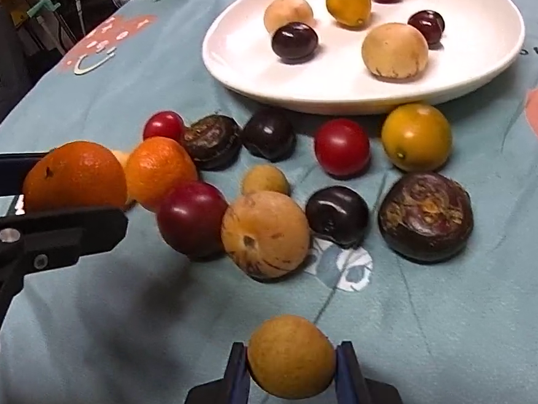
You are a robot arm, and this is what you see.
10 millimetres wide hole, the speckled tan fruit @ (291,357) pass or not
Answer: No
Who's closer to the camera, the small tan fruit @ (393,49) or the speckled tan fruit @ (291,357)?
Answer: The speckled tan fruit
